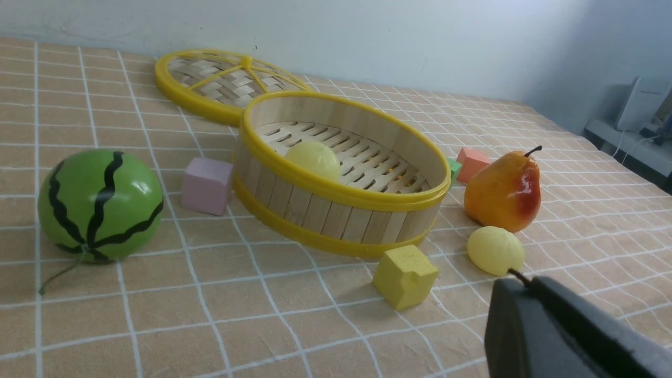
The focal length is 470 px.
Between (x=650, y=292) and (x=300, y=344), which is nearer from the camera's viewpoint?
(x=300, y=344)

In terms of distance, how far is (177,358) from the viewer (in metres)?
0.287

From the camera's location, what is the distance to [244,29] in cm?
74.2

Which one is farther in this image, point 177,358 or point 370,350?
point 370,350

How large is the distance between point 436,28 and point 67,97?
0.661 meters

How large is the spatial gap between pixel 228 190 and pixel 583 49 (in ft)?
3.485

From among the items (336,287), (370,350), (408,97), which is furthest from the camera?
(408,97)

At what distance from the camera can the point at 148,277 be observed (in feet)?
1.097

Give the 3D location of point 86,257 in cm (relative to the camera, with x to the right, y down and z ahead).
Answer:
(-16.3, 4.1, 30.9)

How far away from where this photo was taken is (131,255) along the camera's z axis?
34.7cm

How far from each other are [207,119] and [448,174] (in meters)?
0.288

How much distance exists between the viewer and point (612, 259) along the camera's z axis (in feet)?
1.883

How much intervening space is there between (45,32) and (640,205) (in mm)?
918

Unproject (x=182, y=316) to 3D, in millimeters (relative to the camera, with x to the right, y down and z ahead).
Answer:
(-103, 81, 314)

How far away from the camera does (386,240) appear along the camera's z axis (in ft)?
1.402

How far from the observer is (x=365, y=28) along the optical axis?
84.0 centimetres

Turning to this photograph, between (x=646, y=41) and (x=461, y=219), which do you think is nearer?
(x=461, y=219)

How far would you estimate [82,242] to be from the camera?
0.299 m

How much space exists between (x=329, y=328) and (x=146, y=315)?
0.409 feet

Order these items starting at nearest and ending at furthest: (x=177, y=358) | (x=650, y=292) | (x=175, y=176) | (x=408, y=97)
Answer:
(x=177, y=358) < (x=175, y=176) < (x=650, y=292) < (x=408, y=97)

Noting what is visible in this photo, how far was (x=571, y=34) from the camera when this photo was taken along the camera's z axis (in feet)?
3.604

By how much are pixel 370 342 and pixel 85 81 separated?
0.451m

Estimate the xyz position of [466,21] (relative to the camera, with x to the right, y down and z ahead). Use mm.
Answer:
(253, -342, 938)
